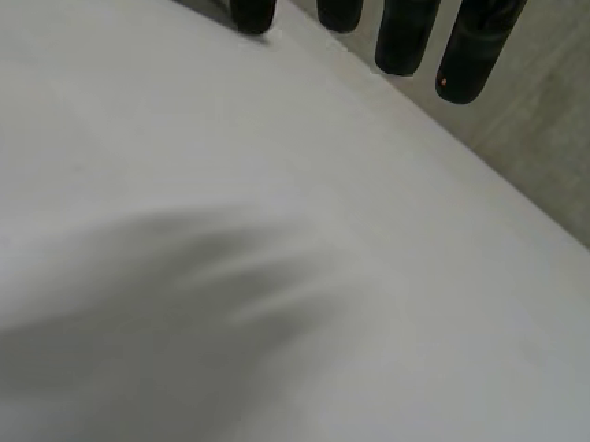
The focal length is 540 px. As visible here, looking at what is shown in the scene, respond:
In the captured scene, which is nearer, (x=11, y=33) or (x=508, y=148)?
(x=11, y=33)

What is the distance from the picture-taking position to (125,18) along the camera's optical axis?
391 mm

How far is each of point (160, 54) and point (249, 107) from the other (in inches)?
2.91

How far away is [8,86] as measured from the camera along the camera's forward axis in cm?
24.7

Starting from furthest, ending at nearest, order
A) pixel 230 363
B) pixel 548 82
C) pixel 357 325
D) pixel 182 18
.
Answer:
pixel 548 82 → pixel 182 18 → pixel 357 325 → pixel 230 363

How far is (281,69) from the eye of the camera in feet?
1.671

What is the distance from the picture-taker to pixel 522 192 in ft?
2.197

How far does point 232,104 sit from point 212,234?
154 mm

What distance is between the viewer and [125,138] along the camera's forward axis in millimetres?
270

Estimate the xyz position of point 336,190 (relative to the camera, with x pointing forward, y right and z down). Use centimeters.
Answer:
(36.6, 2.6, -2.0)

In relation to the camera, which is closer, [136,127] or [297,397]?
[297,397]

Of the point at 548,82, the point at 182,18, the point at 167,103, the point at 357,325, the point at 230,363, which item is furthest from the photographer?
the point at 548,82

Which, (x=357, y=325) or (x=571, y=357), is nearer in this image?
(x=357, y=325)

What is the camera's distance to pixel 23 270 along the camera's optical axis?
175 millimetres

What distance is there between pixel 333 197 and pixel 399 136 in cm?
22.7

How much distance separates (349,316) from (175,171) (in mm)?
113

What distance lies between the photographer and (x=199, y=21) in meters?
0.476

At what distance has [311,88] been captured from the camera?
51.4 cm

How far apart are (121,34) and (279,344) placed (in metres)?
0.257

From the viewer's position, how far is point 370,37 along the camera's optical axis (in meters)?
0.754

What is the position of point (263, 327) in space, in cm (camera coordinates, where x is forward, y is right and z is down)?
(22.4, -1.3, 4.4)

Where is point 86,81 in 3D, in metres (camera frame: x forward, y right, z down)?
(0.292, -0.117, -0.079)

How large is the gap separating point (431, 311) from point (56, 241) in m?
0.210
